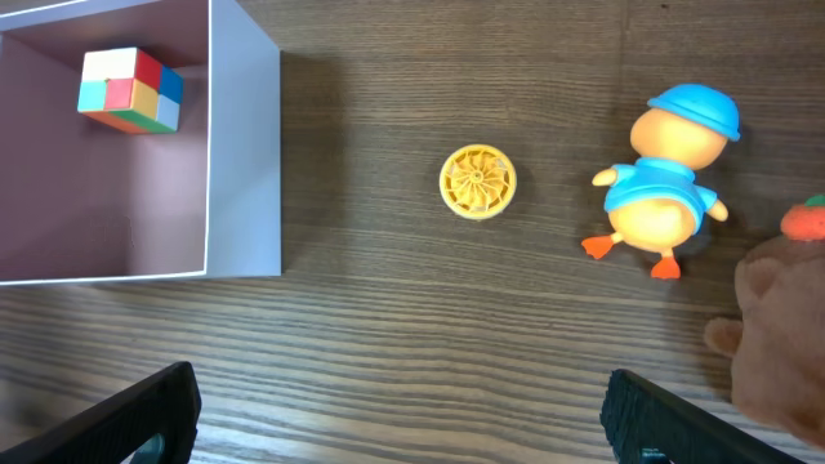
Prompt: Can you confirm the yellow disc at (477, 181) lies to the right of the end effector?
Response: Yes

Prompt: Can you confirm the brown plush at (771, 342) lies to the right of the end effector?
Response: Yes

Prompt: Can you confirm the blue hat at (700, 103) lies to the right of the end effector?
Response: Yes

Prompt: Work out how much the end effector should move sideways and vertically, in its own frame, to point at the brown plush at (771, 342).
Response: 7.7 in right / 3.0 in down.

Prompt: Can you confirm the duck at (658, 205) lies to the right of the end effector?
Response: Yes

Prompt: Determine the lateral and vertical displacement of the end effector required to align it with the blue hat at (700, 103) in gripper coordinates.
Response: 6.6 in right / 1.5 in up.

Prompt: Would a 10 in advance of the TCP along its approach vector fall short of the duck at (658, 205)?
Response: No

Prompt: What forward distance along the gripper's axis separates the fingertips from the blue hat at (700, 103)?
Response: About 7.0 in.

